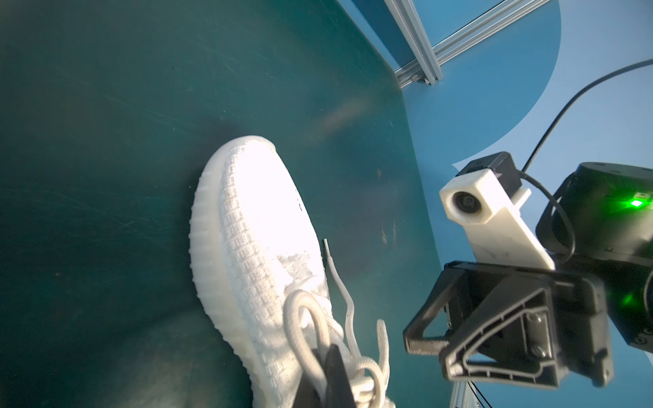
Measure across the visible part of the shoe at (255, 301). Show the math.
Actual size ≈ 7.2 cm
Endpoints: (213, 323), (323, 267)
Size in the image = √((323 - 213)² + (323 - 267)²) = 123 px
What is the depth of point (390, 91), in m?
0.51
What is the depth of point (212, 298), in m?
0.12
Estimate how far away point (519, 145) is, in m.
0.52
